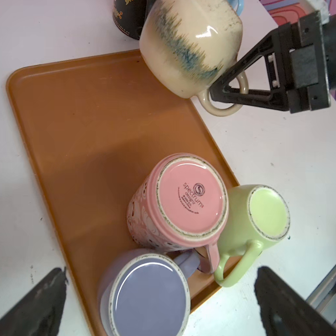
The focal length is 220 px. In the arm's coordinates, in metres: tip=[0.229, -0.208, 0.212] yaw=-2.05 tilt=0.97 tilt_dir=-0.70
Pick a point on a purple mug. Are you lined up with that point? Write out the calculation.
Purple mug: at (147, 306)
Where the gripper would land if it went straight down: (119, 280)
Offset right in the picture: about 0.027 m
Offset up in the picture: about -0.019 m
Picture right, in the arm's axes = (cos(yaw), sin(yaw)) = (cos(-2.05), sin(-2.05)) = (-0.461, -0.887)
Picture up, in the arm's axes = (-sin(yaw), cos(yaw)) = (0.887, -0.461)
Move = offset right * picture right + offset up * picture up = 0.027 * (-0.461, -0.887) + (-0.019) * (0.887, -0.461) = (-0.029, -0.015) m
Target = tip + move = (0.229, -0.208) + (-0.029, -0.015) = (0.200, -0.223) m
Distance to move = sqrt((-0.029)^2 + (-0.015)^2) = 0.033 m
Lined up (within 0.02 m)? 0.033 >= 0.02, so no
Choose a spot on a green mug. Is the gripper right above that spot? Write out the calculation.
Green mug: at (265, 212)
Where the gripper would land if it went straight down: (119, 280)
Offset right in the picture: about 0.152 m
Offset up in the picture: about 0.062 m
Picture right, in the arm's axes = (cos(yaw), sin(yaw)) = (cos(-2.05), sin(-2.05)) = (-0.461, -0.887)
Picture up, in the arm's axes = (-sin(yaw), cos(yaw)) = (0.887, -0.461)
Move = offset right * picture right + offset up * picture up = 0.152 * (-0.461, -0.887) + 0.062 * (0.887, -0.461) = (-0.015, -0.163) m
Target = tip + move = (0.229, -0.208) + (-0.015, -0.163) = (0.214, -0.371) m
Distance to move = sqrt((-0.015)^2 + (-0.163)^2) = 0.164 m
Lined up (within 0.02 m)? 0.164 >= 0.02, so no
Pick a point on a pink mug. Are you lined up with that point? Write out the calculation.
Pink mug: at (188, 201)
Where the gripper would land if it went straight down: (119, 280)
Offset right in the picture: about 0.056 m
Offset up in the picture: about 0.062 m
Picture right, in the arm's axes = (cos(yaw), sin(yaw)) = (cos(-2.05), sin(-2.05)) = (-0.461, -0.887)
Picture up, in the arm's axes = (-sin(yaw), cos(yaw)) = (0.887, -0.461)
Move = offset right * picture right + offset up * picture up = 0.056 * (-0.461, -0.887) + 0.062 * (0.887, -0.461) = (0.029, -0.078) m
Target = tip + move = (0.229, -0.208) + (0.029, -0.078) = (0.258, -0.286) m
Distance to move = sqrt(0.029^2 + (-0.078)^2) = 0.083 m
Lined up (within 0.02 m)? 0.083 >= 0.02, so no
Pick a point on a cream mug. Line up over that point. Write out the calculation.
Cream mug: at (188, 32)
Where the gripper would land if it went straight down: (119, 280)
Offset right in the picture: about 0.031 m
Offset up in the picture: about 0.185 m
Picture right, in the arm's axes = (cos(yaw), sin(yaw)) = (cos(-2.05), sin(-2.05)) = (-0.461, -0.887)
Picture up, in the arm's axes = (-sin(yaw), cos(yaw)) = (0.887, -0.461)
Move = offset right * picture right + offset up * picture up = 0.031 * (-0.461, -0.887) + 0.185 * (0.887, -0.461) = (0.150, -0.113) m
Target = tip + move = (0.229, -0.208) + (0.150, -0.113) = (0.379, -0.321) m
Distance to move = sqrt(0.150^2 + (-0.113)^2) = 0.188 m
Lined up already (within 0.02 m)? 0.188 >= 0.02, so no
